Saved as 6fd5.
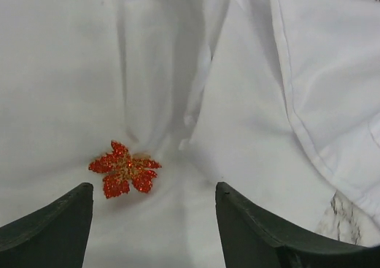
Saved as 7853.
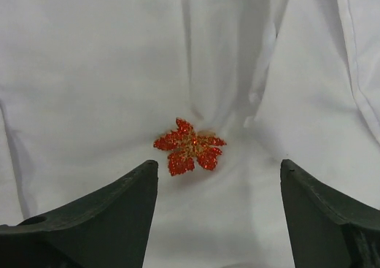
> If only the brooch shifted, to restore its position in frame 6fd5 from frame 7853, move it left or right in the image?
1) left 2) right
1)
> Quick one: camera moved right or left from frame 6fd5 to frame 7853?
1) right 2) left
2)
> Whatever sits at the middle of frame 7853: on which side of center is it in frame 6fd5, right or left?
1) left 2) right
1)
